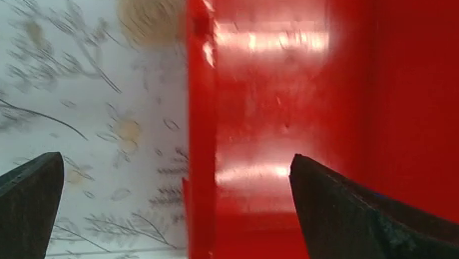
axial distance tip to the red tray seen at [366, 68]	7.8 cm
the red tray seen at [366, 68] lateral side	right
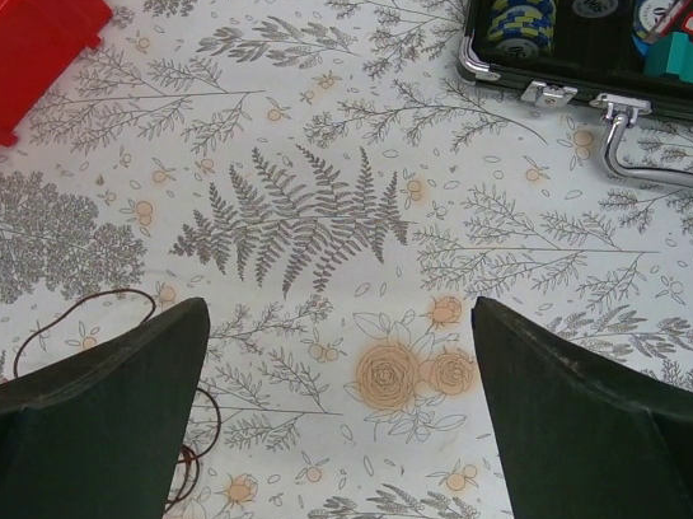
axial distance tip to the red box seen at [17, 12]	20.3 cm
the red box seen at [17, 12] lateral side	left
